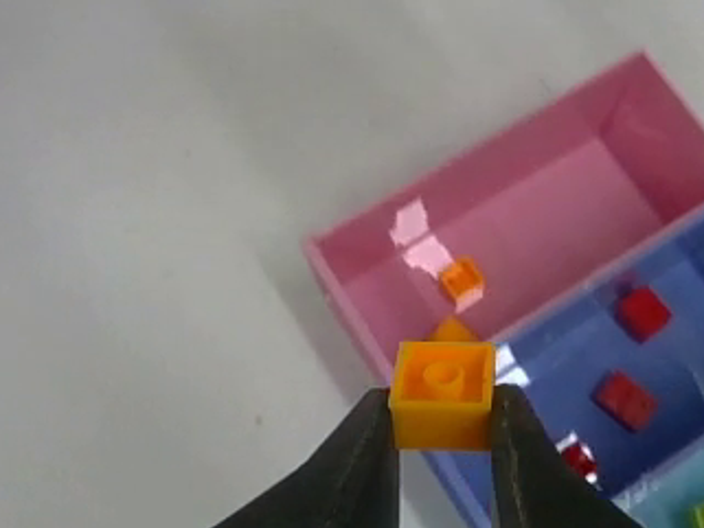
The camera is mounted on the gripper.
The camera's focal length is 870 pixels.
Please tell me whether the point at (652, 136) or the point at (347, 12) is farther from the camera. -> point at (347, 12)
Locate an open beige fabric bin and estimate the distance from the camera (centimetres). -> No open beige fabric bin in this image
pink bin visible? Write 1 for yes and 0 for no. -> 1
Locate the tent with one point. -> Can't see any tent
